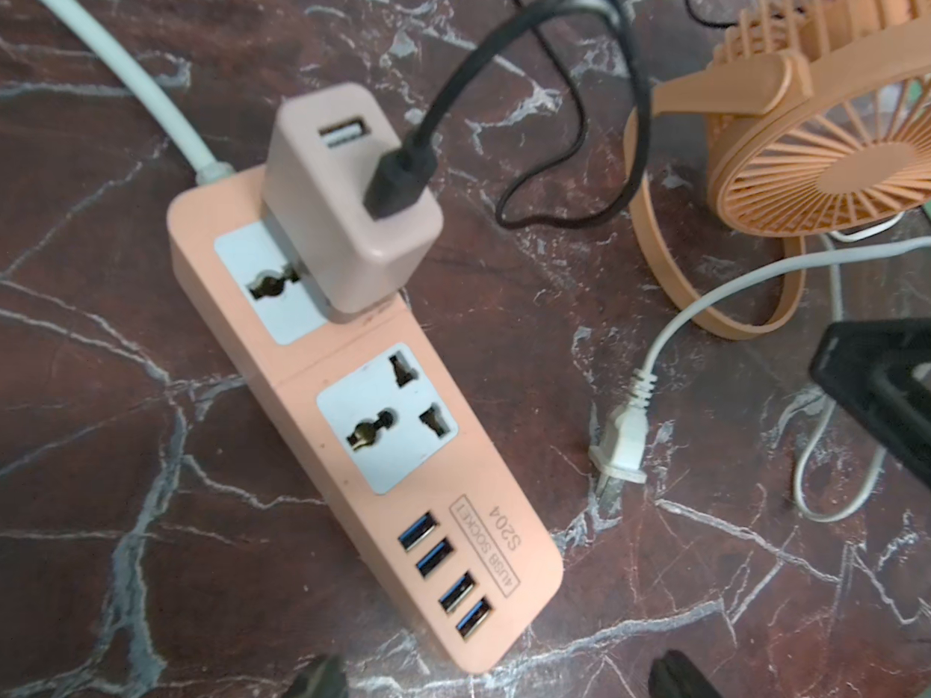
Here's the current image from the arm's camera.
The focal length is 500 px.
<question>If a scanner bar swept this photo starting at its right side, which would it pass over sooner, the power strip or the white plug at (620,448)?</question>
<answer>the white plug</answer>
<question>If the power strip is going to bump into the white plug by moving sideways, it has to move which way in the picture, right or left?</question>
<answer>right</answer>
